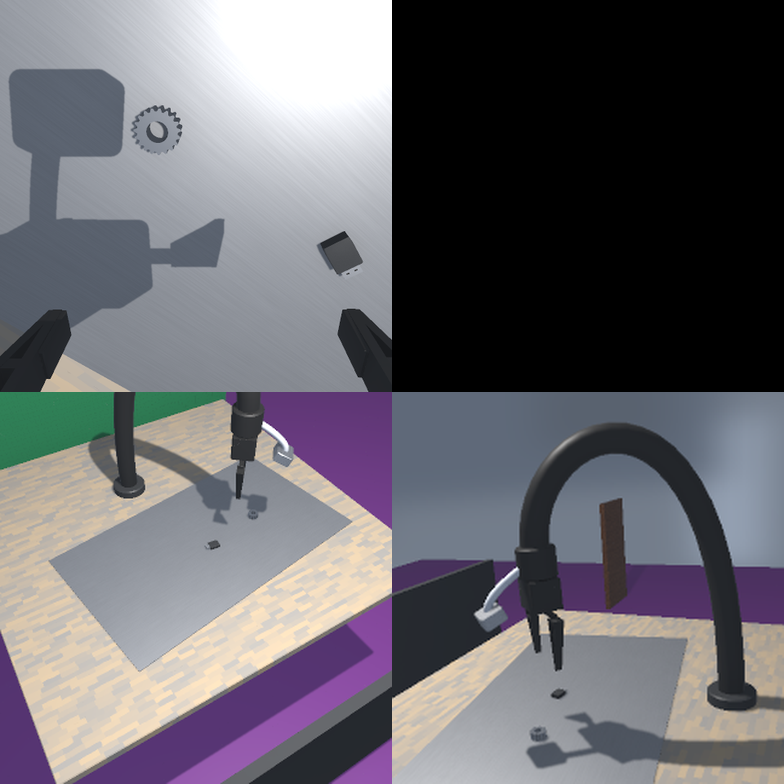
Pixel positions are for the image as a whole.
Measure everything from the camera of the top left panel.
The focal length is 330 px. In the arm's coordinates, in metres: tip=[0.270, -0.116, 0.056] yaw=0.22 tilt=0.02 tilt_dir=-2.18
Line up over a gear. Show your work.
Gear: pixel (152, 138)
Where the gripper would land: (207, 187)
Error right in the picture ≈ -0.034 m
Error up in the picture ≈ 0.035 m
Picture right, in the arm's axes = (cos(yaw), sin(yaw)) = (cos(0.22), sin(0.22)) = (0.976, 0.218)
Picture up, in the arm's axes = (-sin(yaw), cos(yaw)) = (-0.218, 0.976)
Move = error right × picture right + error up × picture up = -0.034 × (0.976, 0.218) + 0.035 × (-0.218, 0.976) = (-0.041, 0.027) m
New position = tip + move = (0.270, -0.116) + (-0.041, 0.027) = (0.229, -0.089) m
Distance to move = √((-0.041)² + 0.027²) = 0.049 m
Lined up before the move (within 0.02 m)? 0.049 ≥ 0.02, so no
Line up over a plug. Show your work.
Plug: pixel (342, 255)
Where the gripper would land: (207, 187)
Error right in the picture ≈ 0.095 m
Error up in the picture ≈ -0.047 m
Picture right, in the arm's axes = (cos(yaw), sin(yaw)) = (cos(0.22), sin(0.22)) = (0.976, 0.218)
Picture up, in the arm's axes = (-sin(yaw), cos(yaw)) = (-0.218, 0.976)
Move = error right × picture right + error up × picture up = 0.095 × (0.976, 0.218) + (-0.047) × (-0.218, 0.976) = (0.103, -0.025) m
New position = tip + move = (0.270, -0.116) + (0.103, -0.025) = (0.373, -0.141) m
Distance to move = √(0.103² + (-0.025)²) = 0.106 m
Lined up before the move (within 0.02 m)? 0.106 ≥ 0.02, so no
